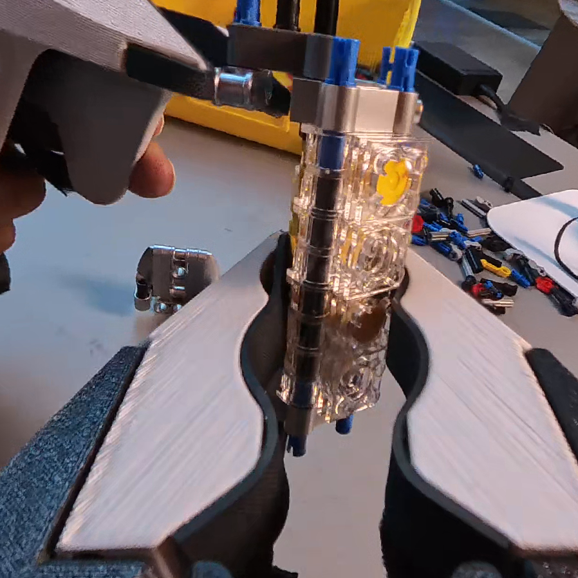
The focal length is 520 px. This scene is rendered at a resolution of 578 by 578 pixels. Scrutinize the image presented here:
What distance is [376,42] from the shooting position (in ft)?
1.96

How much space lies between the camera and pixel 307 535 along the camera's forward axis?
19.8 cm

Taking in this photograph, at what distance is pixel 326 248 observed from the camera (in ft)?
0.35

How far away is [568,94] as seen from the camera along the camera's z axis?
7.269ft

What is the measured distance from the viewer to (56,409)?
0.732 ft

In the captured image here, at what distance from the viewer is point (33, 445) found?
80mm

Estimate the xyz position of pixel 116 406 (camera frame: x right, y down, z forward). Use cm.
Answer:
(-2.7, 1.9, 8.5)

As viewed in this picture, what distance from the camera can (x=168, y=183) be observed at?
0.19 metres

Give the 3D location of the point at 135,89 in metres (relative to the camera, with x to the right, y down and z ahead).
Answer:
(-0.041, -0.054, 0.146)

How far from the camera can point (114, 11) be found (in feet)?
0.34

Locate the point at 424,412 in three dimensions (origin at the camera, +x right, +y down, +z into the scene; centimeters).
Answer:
(2.2, 2.0, 8.0)

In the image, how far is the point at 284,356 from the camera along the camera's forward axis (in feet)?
0.38
